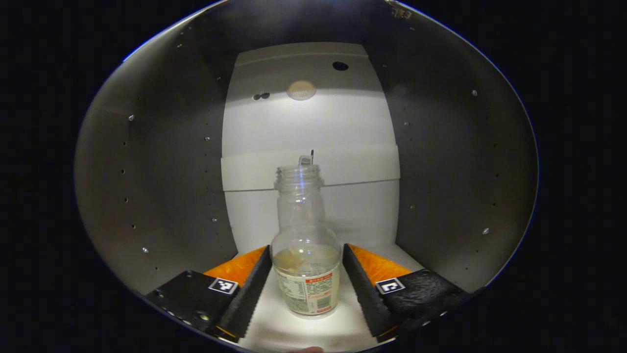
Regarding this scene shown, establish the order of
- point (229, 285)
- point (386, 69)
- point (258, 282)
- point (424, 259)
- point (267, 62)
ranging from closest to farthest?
point (229, 285) → point (258, 282) → point (424, 259) → point (386, 69) → point (267, 62)

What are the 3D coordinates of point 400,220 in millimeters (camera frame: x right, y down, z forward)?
(178, 98, 268)

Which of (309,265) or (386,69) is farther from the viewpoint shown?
(386,69)

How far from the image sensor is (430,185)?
18.1 cm

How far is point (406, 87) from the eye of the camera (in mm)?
188

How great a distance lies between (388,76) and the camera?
230 mm

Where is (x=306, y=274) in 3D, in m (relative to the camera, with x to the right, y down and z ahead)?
(-0.004, 0.087, 0.102)

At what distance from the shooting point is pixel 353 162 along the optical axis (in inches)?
10.89

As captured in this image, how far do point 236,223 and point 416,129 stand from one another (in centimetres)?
39.0

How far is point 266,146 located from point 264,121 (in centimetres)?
5.9

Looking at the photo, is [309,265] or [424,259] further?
[424,259]

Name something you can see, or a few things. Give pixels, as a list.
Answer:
- white shelf (303, 331)
- clear uncapped bottle (303, 216)
- open cabinet (147, 162)

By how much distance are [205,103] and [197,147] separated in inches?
3.91

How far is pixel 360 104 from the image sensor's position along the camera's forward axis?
277 mm

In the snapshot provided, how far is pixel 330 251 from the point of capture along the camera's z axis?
0.374ft

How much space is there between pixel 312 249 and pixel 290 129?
0.795 feet

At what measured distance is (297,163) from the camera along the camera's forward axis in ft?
0.894

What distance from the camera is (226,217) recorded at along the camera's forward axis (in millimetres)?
278
